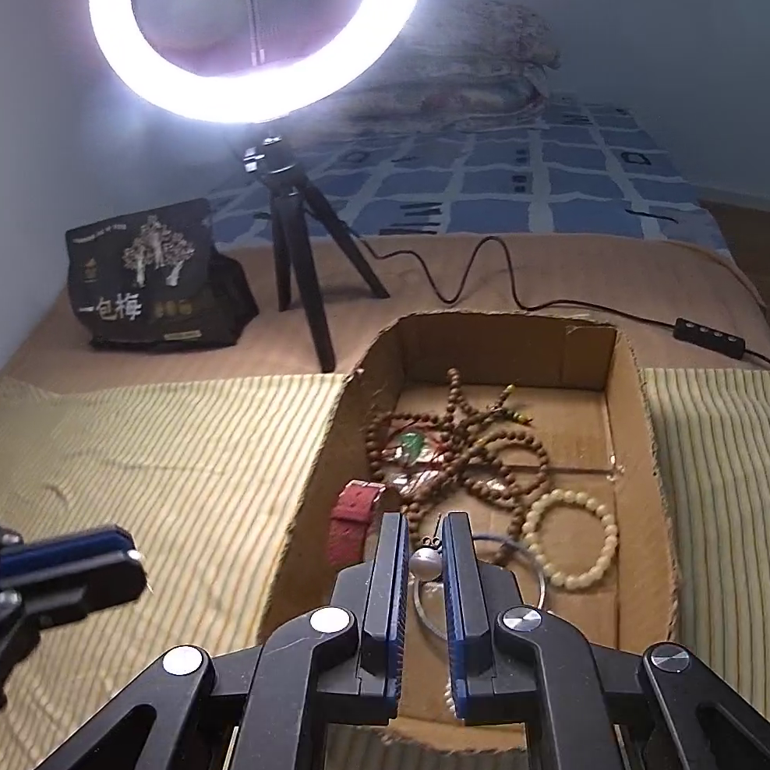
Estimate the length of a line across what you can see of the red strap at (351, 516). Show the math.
Actual size: about 4.6 cm
Opposite edges: (338, 567), (362, 480)
Apparent size = sqrt((362 - 338)^2 + (567 - 480)^2) = 90 px
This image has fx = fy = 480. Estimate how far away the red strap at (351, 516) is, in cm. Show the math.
Depth = focal length * actual size / apparent size = 480 * 4.6 / 90 = 24.5 cm
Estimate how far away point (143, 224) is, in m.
0.406
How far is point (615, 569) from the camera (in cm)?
24.4
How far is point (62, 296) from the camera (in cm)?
62.2
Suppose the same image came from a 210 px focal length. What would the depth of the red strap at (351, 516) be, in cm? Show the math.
Depth = focal length * actual size / apparent size = 210 * 4.6 / 90 = 10.7 cm
